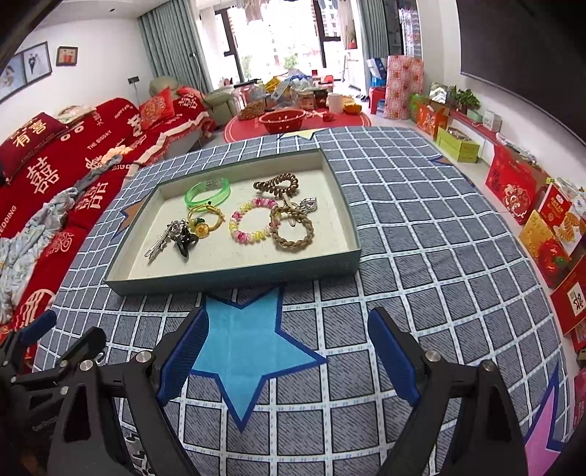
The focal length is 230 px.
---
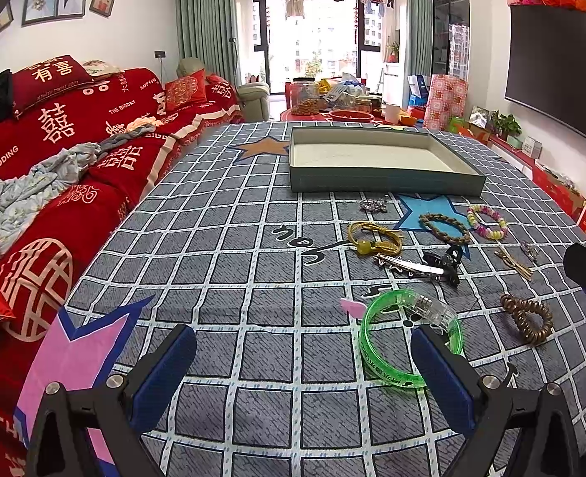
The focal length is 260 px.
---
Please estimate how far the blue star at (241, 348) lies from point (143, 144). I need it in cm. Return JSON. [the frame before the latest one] {"estimate_cm": 162.5}
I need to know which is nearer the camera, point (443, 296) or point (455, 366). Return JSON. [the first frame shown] {"estimate": "point (455, 366)"}
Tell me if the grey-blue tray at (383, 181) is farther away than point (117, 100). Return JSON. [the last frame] {"estimate": false}
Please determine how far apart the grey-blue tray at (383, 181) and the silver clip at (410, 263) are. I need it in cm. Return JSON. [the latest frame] {"estimate_cm": 14.2}
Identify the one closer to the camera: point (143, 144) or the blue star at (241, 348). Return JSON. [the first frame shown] {"estimate": "blue star at (241, 348)"}
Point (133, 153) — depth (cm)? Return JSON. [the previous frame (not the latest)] {"estimate_cm": 109.8}
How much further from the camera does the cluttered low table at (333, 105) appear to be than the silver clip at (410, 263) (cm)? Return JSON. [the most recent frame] {"estimate_cm": 114.0}
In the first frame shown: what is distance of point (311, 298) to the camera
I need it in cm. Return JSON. {"estimate_cm": 19.6}
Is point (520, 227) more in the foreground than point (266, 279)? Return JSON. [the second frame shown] {"estimate": false}
